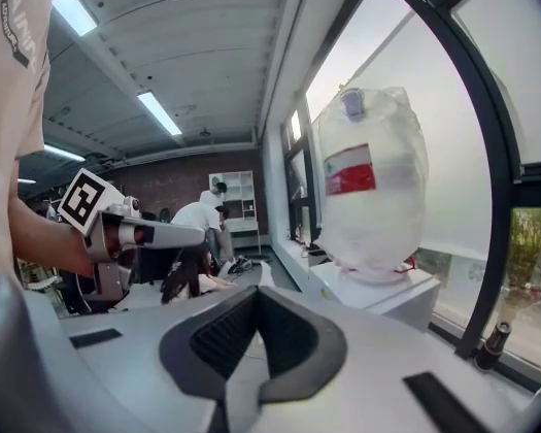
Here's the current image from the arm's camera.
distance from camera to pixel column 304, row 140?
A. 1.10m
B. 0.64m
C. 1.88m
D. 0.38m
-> C. 1.88m
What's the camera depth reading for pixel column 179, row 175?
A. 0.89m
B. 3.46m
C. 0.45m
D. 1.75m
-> B. 3.46m
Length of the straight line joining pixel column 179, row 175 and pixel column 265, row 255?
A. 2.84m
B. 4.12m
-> A. 2.84m
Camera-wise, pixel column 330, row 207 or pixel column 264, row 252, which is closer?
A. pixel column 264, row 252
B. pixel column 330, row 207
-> B. pixel column 330, row 207
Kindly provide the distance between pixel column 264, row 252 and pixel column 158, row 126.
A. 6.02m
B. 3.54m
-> B. 3.54m
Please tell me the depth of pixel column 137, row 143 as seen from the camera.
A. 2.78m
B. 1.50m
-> A. 2.78m
